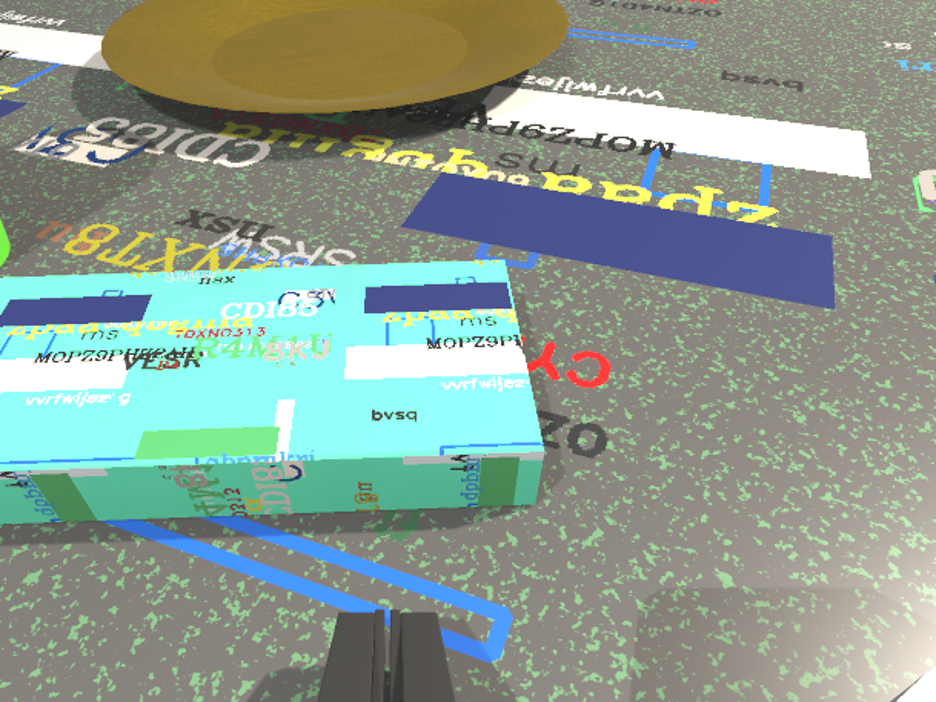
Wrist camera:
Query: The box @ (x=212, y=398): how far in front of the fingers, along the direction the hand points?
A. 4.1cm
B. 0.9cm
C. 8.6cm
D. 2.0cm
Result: A. 4.1cm
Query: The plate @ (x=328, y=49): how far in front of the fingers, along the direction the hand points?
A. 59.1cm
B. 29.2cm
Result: B. 29.2cm
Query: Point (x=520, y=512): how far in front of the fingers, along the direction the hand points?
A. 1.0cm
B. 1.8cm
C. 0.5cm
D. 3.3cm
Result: D. 3.3cm
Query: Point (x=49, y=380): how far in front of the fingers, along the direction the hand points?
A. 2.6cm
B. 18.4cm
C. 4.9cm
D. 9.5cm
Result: C. 4.9cm
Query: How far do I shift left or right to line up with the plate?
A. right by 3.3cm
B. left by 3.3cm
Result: B. left by 3.3cm
